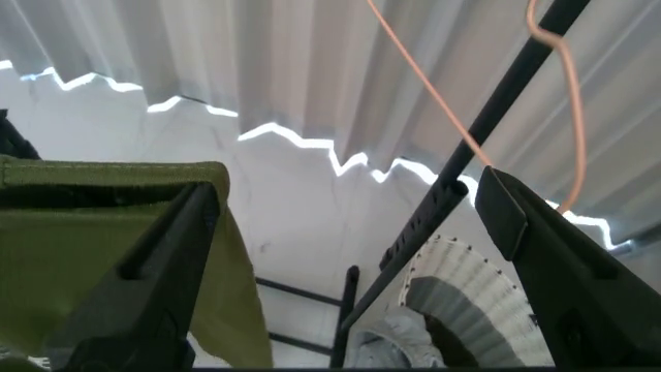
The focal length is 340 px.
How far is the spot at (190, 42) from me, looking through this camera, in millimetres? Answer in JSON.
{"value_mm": 1175}
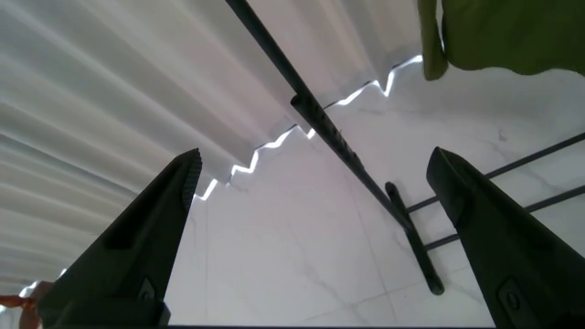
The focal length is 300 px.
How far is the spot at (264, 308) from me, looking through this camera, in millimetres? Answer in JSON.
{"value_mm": 1176}
